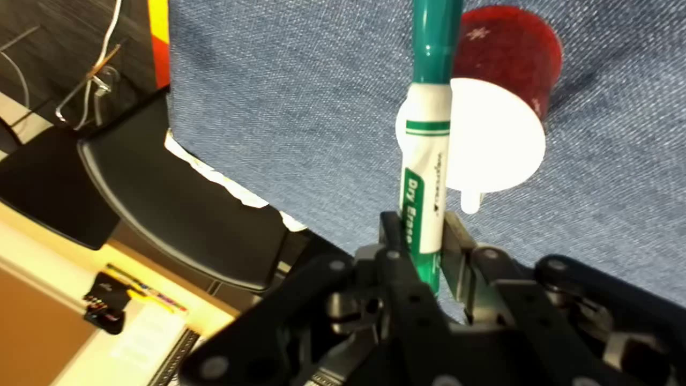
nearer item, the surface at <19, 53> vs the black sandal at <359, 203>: Not in view
